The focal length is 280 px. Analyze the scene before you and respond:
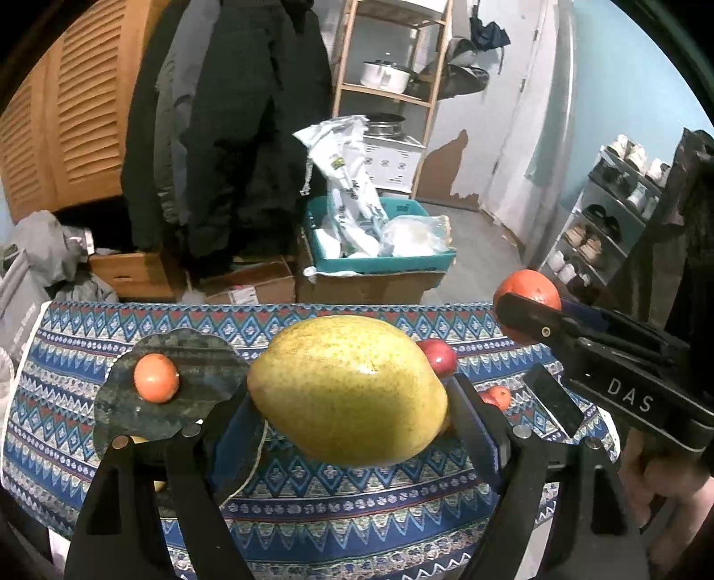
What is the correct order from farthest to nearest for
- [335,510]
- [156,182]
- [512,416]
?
[156,182], [512,416], [335,510]

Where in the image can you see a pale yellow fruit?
(139, 440)

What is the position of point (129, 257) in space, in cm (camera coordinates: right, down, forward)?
(-70.2, -13.4, 63.0)

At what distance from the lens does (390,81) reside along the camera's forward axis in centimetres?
60.8

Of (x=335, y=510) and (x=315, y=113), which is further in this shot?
(x=315, y=113)

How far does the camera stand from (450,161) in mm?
1563

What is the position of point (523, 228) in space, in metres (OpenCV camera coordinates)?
(1.145, -0.492, 1.567)

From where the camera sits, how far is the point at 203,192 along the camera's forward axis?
1.505 ft

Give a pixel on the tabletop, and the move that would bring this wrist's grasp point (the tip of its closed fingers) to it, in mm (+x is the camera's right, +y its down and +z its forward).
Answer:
(313,491), offset (-43, 161, 99)

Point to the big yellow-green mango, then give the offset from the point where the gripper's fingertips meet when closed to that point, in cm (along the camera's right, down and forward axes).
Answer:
(348,391), offset (-0.2, -0.7, -4.8)

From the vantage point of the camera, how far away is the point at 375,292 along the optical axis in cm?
65.9

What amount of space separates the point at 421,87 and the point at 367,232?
57.1 centimetres

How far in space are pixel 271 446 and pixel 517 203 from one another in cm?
195.1

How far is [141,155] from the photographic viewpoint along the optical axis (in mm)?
394

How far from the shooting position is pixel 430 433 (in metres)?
0.088

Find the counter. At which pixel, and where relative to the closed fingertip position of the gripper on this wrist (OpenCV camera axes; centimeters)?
[357, 504], offset (0.3, 18.4, 10.4)

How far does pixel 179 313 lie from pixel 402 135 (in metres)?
0.844

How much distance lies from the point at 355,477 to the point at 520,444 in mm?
253

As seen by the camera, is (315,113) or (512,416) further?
(315,113)

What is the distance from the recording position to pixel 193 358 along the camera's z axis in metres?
0.329

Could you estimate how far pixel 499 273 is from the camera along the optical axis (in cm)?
131.5
